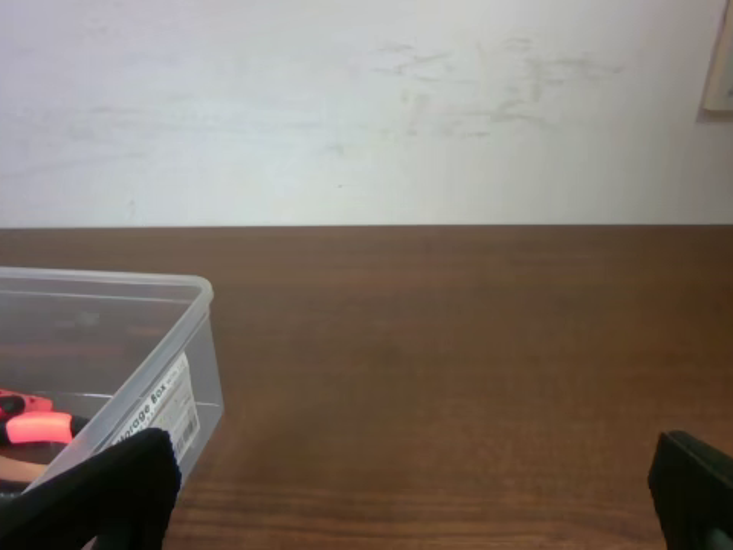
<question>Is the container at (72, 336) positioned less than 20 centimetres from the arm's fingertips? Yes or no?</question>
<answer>No.</answer>
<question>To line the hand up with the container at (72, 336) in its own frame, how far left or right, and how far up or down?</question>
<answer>Left by 23.4 centimetres, down by 10.8 centimetres.</answer>
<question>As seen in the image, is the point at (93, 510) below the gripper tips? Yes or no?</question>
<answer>Yes.</answer>
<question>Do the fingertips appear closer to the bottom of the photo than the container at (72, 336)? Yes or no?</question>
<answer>Yes.</answer>
